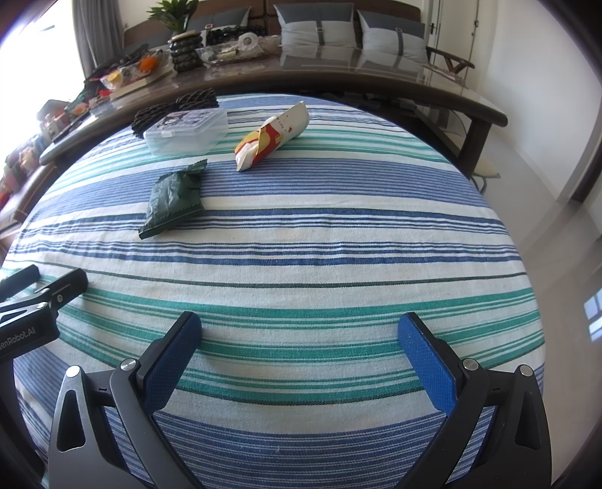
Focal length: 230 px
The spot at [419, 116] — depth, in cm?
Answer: I'd say 67.4 centimeters.
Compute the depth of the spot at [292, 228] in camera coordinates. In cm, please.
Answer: The spot at [292, 228] sits about 14.8 centimeters away.
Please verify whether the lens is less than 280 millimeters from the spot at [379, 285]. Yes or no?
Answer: Yes
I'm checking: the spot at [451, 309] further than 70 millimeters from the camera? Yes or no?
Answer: Yes
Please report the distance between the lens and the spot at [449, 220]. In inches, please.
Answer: Maybe 6.1 inches.
